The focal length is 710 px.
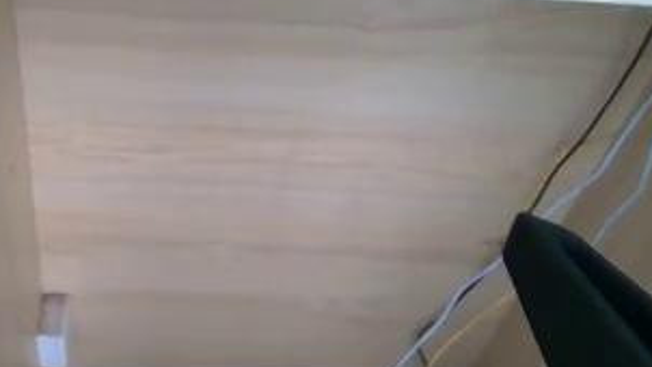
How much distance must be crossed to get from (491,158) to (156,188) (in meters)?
0.43

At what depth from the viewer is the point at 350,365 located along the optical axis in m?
1.25

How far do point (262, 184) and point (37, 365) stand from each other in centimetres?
40.8

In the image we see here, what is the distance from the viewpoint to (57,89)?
2.657ft

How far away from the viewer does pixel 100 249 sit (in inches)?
38.46

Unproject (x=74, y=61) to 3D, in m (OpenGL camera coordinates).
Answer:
(-0.275, 0.135, -0.793)

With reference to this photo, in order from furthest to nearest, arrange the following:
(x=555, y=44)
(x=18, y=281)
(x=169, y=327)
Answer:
(x=169, y=327)
(x=555, y=44)
(x=18, y=281)

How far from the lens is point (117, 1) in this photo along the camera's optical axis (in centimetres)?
76.2

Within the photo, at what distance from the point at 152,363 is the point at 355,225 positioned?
0.42 metres

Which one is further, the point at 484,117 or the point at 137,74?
the point at 484,117

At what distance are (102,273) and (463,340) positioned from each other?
59.9 cm

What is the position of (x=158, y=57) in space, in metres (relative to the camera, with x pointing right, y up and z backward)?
(-0.184, 0.138, -0.812)

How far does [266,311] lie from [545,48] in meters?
0.53

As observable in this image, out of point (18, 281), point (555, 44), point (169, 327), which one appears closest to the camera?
point (18, 281)

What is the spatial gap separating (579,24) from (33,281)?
718 millimetres

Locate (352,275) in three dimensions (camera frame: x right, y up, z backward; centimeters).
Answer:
(3.8, -13.8, -110.4)

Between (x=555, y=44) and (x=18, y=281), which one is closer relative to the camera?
(x=18, y=281)

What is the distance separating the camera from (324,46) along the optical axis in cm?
85.0

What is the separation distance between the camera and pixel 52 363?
0.98 meters

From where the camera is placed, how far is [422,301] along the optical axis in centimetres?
117.1

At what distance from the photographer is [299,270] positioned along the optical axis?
1080mm

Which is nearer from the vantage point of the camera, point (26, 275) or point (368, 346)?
point (26, 275)

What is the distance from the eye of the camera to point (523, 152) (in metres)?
1.01
